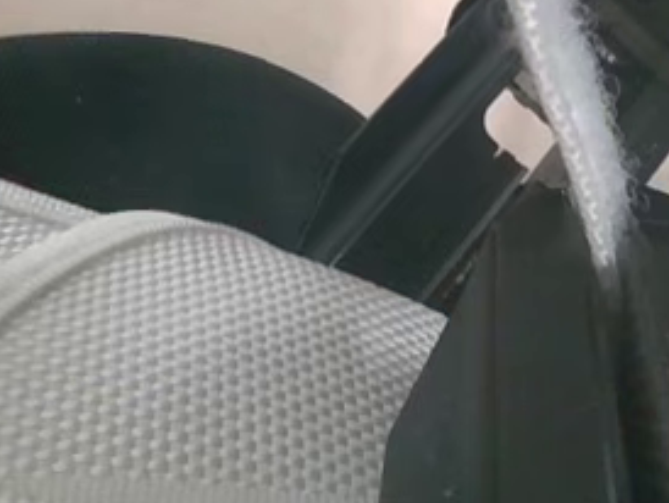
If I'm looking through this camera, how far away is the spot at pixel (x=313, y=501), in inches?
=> About 3.5 in
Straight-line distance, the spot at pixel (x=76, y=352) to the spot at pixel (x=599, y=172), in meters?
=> About 0.050 m
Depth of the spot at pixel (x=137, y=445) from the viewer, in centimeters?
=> About 8.9 cm
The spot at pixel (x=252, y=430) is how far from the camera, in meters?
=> About 0.091 m
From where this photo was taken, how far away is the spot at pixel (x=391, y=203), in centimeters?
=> About 11.8 cm
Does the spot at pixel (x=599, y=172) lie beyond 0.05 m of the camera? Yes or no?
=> Yes
